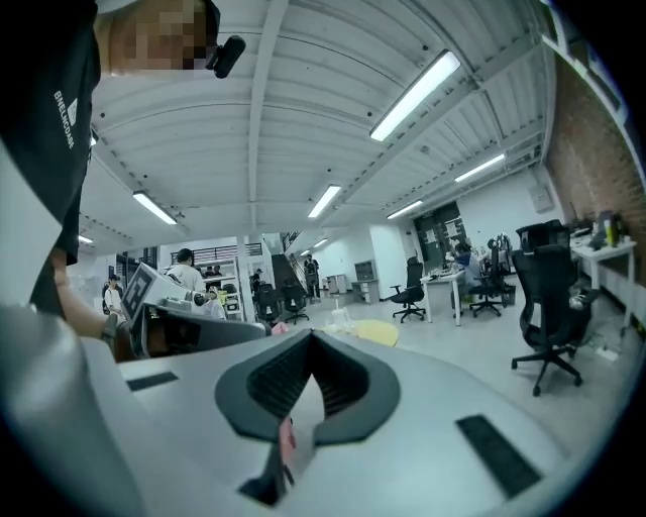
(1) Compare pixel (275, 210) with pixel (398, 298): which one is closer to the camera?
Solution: pixel (398, 298)
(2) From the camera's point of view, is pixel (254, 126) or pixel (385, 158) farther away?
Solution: pixel (385, 158)
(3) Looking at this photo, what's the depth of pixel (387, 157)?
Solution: roughly 2.07 m
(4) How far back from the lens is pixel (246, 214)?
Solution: roughly 3.36 m
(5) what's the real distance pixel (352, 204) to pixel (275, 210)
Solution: roughly 1.93 m
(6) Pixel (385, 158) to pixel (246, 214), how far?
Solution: roughly 3.10 m
